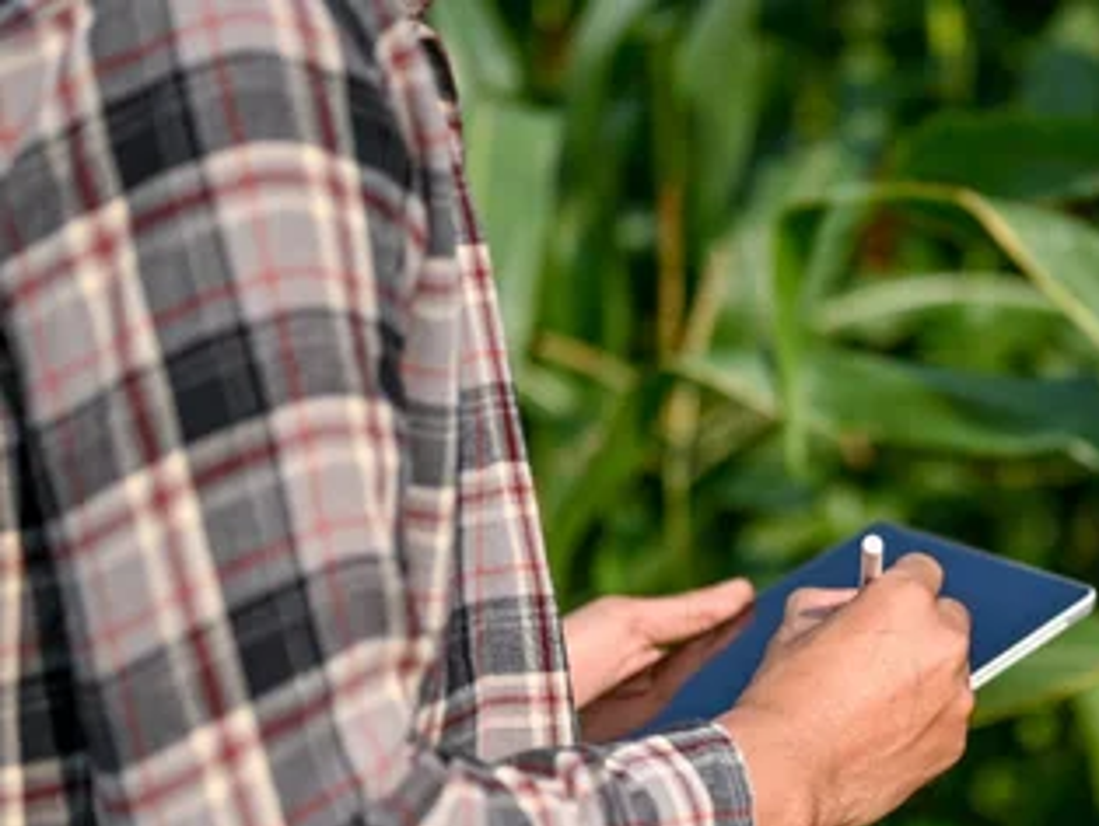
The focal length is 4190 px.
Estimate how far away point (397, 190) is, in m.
1.541
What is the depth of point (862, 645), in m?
1.739
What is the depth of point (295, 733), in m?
1.520
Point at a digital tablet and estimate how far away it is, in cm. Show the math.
Location: (964, 579)
Edges: (645, 726), (1090, 586)
Apparent span = sqrt((1090 - 645)^2 + (726 - 586)^2) = 467 px
Actual span: about 20.5 cm
Distance = focal length * actual span / apparent span = 4190 * 20.5 / 467 = 183.9 cm
